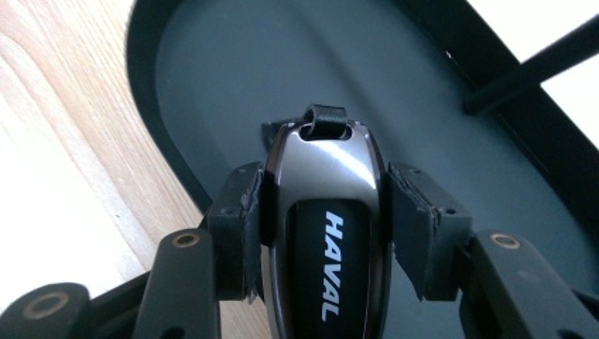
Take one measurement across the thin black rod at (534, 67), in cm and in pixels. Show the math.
Physical size ≈ 1.0 cm
Edge pixels: (530, 60), (543, 81)
Size in pixels = sqrt((543 - 530)^2 + (81 - 60)^2) = 25 px
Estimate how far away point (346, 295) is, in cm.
8.5
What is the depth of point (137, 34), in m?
0.15
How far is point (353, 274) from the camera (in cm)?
8.5
